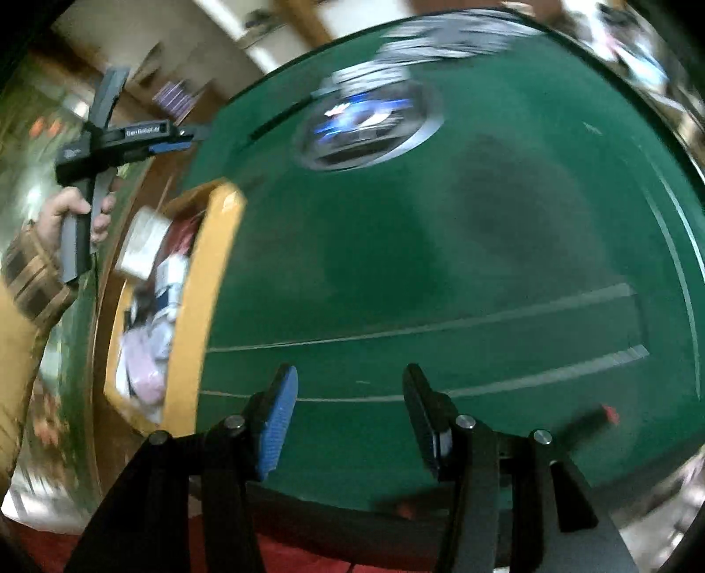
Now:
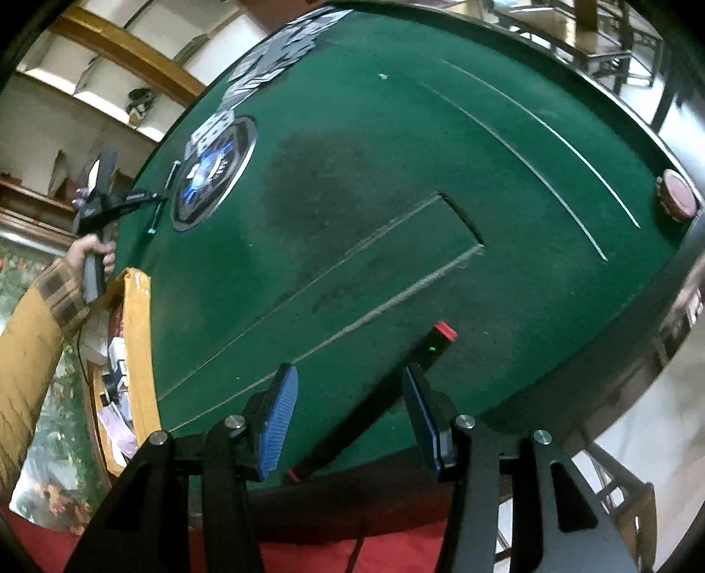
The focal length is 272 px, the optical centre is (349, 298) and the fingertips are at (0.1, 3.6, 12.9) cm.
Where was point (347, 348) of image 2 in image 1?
[520, 400]
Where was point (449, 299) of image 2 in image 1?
[617, 388]
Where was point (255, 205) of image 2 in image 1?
[443, 187]
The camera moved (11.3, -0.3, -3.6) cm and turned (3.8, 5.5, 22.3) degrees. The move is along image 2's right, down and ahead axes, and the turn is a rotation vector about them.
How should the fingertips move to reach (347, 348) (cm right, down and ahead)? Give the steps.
Match in image 1: (520, 400)
Lens distortion: too large to triangulate
Estimated depth ~ 17.7 cm
Right of the camera = (x - centre x) * depth / focal length = (347 - 349) * 17.7 / 272 = -0.1 cm
Down from the camera = (y - centre y) * depth / focal length = (348 - 298) * 17.7 / 272 = 3.3 cm
From the fingertips = (right, down, depth) - fingertips = (-0.1, 3.3, 17.7) - (0.1, 3.6, 12.9) = (-0.2, -0.3, 4.8) cm
Would the fingertips close on that exact spot? no
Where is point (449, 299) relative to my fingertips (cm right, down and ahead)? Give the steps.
Match in image 1: (617, 388)
Lens distortion: too large to triangulate
Estimated depth ~ 15.4 cm
Right of the camera ~ 5.9 cm
Down from the camera ~ 0.0 cm
From the fingertips = (right, down, depth) - fingertips = (5.9, 0.0, 15.4) - (0.1, 3.6, 12.9) = (5.8, -3.6, 2.5) cm
Would the fingertips close on that exact spot? no
